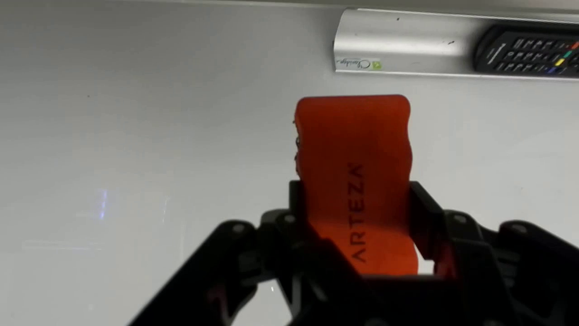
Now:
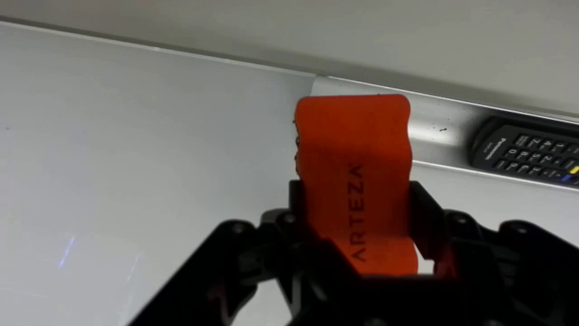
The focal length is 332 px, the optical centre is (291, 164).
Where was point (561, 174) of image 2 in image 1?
[548, 67]
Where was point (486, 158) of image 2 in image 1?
[488, 63]
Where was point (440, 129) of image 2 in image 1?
[449, 42]
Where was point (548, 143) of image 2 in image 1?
[539, 42]
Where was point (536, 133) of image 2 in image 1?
[531, 35]
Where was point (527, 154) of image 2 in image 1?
[522, 54]
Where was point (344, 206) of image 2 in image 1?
moved
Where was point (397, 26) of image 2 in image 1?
out of view
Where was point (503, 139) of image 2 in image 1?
[503, 44]
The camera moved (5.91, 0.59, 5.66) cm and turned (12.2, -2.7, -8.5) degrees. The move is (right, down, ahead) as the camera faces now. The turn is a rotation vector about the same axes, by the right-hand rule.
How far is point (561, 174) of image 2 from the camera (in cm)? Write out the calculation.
Match in image 1: (548, 67)
Lens distortion: small
With the camera's turn undone = (548, 67) rotated by (-12.2, 2.7, 8.5) degrees = (573, 178)
Shift in x = 573 − 561 = 12 px
Pixels from centre = 573 − 291 = 282 px
Depth = (focal length × move right − pixels from centre × move ahead) ÷ shift = (332 × 5.91 − 282 × 5.66) ÷ 12 = (1962.12 − 1596.12) ÷ 12 = 366 ÷ 12 = 30.5 cm
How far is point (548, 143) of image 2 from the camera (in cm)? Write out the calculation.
Match in image 1: (539, 42)
Lens distortion: small
With the camera's turn undone = (539, 42) rotated by (-12.2, 2.7, 8.5) degrees = (563, 152)
Shift in x = 563 − 548 = 15 px
Pixels from centre = 563 − 291 = 272 px
Depth = (focal length × move right − pixels from centre × move ahead) ÷ shift = (332 × 5.91 − 272 × 5.66) ÷ 15 = (1962.12 − 1539.52) ÷ 15 = 422.6 ÷ 15 = 28.2 cm
